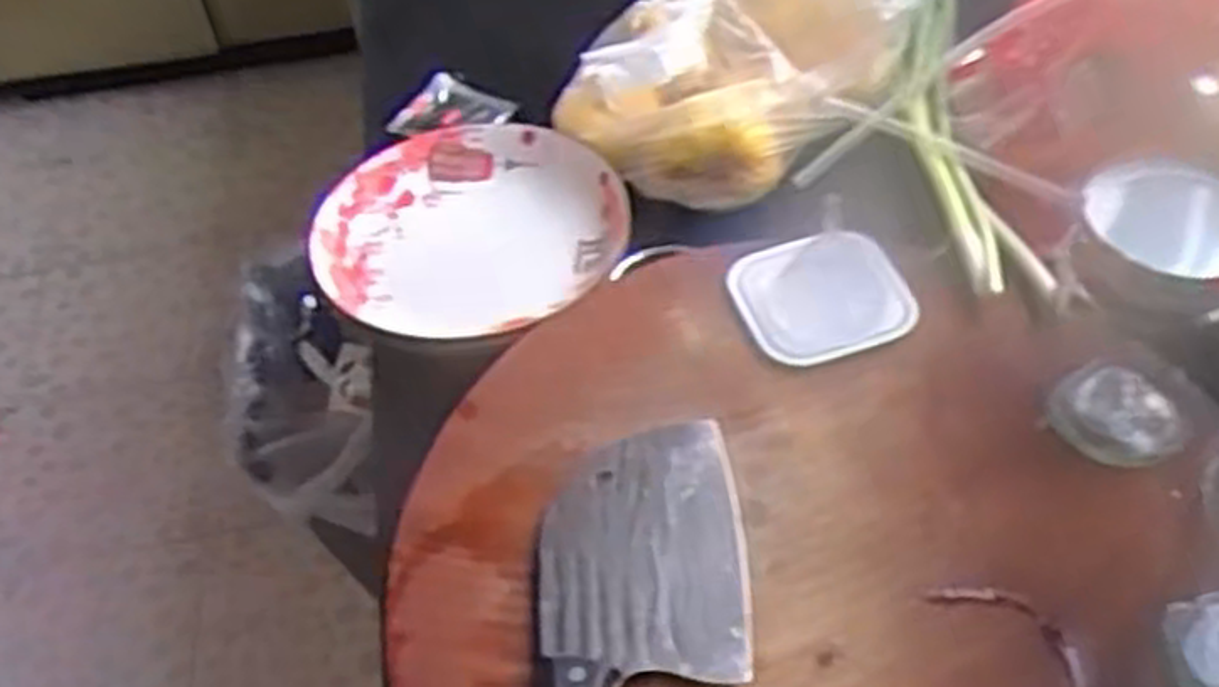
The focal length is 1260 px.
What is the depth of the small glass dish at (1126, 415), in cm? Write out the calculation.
Edges: (1045, 418), (1186, 419)
True span ≈ 7.2 cm
Apparent span = √((1186 - 1045)² + (419 - 418)²) = 141 px
Distance from the camera = focal length × true span / apparent span = 1260 × 7.2 / 141 = 64.3 cm
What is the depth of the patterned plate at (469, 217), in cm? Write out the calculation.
Edges: (308, 257), (631, 211)
True span ≈ 21.8 cm
Apparent span = √((631 - 308)² + (257 - 211)²) = 326 px
Distance from the camera = focal length × true span / apparent span = 1260 × 21.8 / 326 = 84.3 cm
